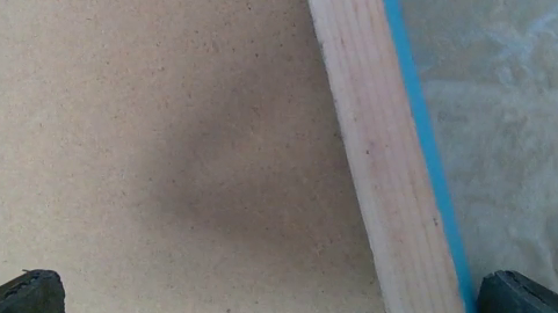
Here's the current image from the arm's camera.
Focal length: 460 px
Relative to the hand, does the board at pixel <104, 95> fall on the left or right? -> Measured against the claw, the board at pixel <104, 95> lies left.
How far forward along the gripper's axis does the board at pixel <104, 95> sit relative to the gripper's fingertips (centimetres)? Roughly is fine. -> The along-axis distance from the fingertips to the board at pixel <104, 95> works out to 6 cm.
